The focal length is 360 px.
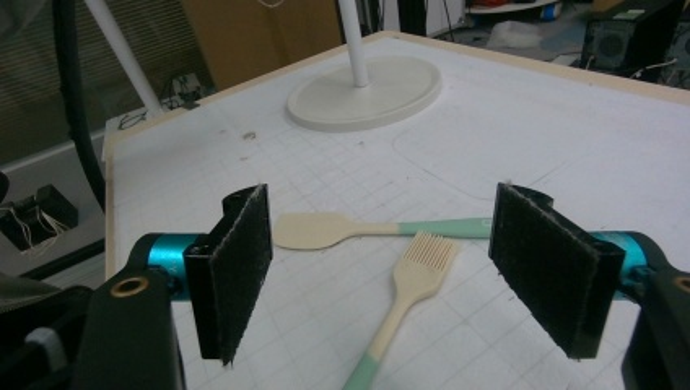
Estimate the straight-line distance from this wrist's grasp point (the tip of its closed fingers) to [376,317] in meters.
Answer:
0.125

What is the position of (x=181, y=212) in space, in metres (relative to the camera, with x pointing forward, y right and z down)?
(0.347, -0.161, 0.018)

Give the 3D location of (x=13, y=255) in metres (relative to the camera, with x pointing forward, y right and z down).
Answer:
(1.477, -1.393, 0.261)

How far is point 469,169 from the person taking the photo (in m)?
0.310

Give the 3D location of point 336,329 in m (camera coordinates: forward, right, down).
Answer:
(0.215, -0.006, 0.083)

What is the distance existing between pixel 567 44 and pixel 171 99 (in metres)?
2.375

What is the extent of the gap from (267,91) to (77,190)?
1.820 metres

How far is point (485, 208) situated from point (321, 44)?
6.466 feet

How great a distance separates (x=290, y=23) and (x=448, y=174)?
73.10 inches

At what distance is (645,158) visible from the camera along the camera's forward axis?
278 millimetres

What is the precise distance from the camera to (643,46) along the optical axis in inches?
50.21

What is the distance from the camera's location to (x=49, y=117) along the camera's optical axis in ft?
7.469

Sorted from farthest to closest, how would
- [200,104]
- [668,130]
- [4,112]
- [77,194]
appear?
[4,112], [77,194], [200,104], [668,130]

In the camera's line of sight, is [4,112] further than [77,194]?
Yes

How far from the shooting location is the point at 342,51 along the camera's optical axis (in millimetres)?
652

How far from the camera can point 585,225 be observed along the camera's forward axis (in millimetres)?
239

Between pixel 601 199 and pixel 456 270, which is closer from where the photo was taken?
pixel 456 270

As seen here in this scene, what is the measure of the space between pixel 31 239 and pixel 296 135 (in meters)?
1.715

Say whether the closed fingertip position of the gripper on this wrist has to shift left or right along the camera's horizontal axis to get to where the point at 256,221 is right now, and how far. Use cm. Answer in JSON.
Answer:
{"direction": "left", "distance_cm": 3.3}

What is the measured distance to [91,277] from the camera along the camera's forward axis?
1264 millimetres

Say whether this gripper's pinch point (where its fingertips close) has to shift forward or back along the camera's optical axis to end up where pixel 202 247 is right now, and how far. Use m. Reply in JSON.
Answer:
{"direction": "back", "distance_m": 0.040}

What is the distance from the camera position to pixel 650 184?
25.6 centimetres

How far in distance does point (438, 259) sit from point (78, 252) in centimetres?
157.5

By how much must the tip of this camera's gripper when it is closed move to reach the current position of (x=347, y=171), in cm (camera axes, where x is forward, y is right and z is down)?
(23.3, -0.7, -2.9)

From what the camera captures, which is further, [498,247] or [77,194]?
[77,194]

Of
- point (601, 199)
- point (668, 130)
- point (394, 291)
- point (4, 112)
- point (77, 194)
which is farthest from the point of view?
point (4, 112)

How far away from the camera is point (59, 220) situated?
1.561 m
